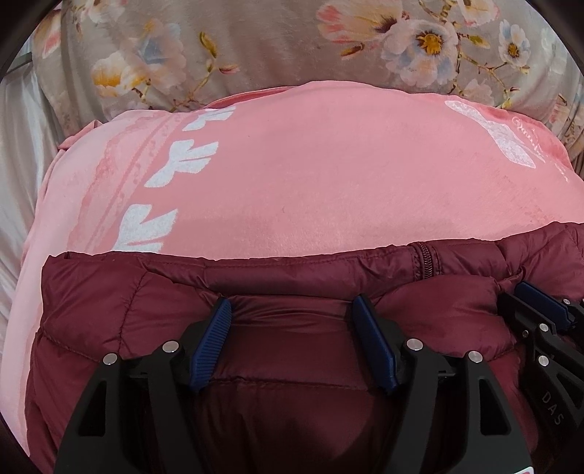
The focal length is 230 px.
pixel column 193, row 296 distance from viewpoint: 4.4 in.
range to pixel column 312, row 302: 4.4 in.
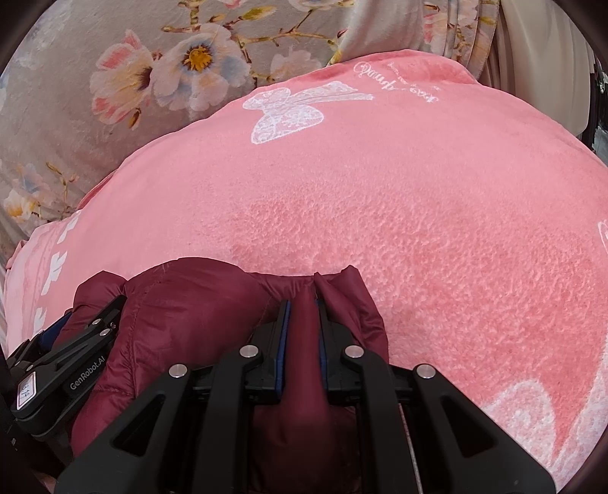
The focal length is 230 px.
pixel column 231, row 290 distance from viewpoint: 4.7 in.
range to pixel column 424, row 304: 4.1 in.
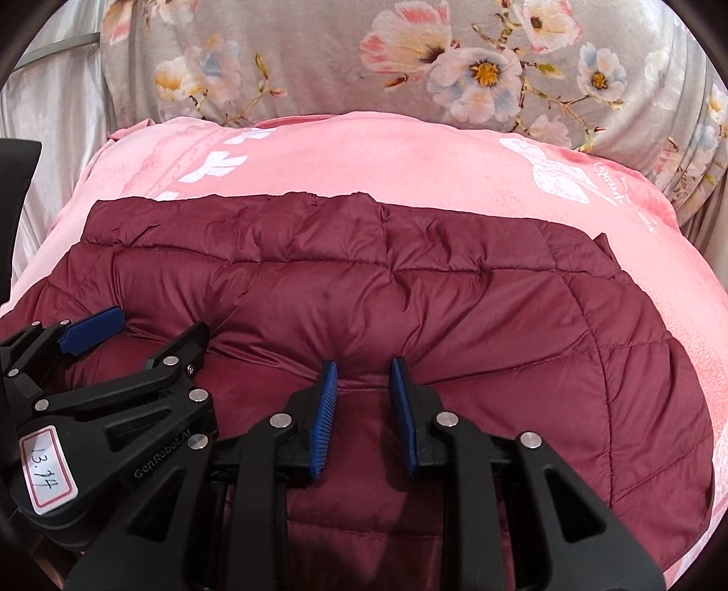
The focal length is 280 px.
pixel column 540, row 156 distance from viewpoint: 18.1 in.
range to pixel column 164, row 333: 5.1 in.
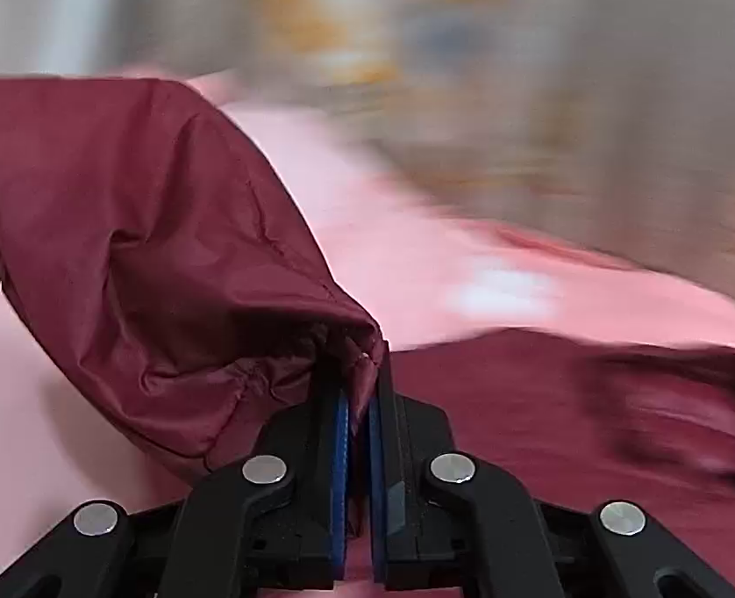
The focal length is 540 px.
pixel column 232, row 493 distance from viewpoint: 2.8 in.
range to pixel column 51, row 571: 2.1 in.
